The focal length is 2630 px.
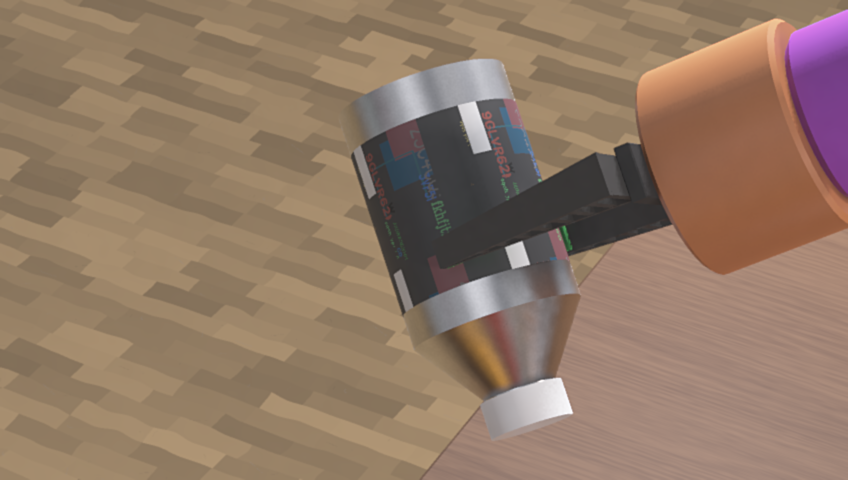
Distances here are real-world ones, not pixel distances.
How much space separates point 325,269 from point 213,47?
36.5 cm

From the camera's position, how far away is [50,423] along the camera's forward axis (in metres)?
2.047

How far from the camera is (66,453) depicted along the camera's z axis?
2.018 metres

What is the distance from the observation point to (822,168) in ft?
2.818

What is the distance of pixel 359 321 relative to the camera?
7.061 ft

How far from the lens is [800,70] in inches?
33.69

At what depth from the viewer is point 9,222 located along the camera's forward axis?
225.9 centimetres

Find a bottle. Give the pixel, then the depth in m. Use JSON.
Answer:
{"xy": [438, 184], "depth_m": 0.906}

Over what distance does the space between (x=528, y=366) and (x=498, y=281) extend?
3.3 cm

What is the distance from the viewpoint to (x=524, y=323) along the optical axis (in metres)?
0.902

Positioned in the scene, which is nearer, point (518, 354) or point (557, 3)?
point (518, 354)

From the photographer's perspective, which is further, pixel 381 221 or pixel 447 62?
pixel 447 62

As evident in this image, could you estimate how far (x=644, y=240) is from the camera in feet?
3.816

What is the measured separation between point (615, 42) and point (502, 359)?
161.6 centimetres

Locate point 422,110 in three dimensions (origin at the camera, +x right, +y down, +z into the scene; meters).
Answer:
(-0.001, -0.045, 0.910)

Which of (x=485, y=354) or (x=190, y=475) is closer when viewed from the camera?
(x=485, y=354)

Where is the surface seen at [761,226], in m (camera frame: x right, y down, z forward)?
(0.111, -0.004, 0.865)

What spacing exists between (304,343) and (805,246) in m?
1.007
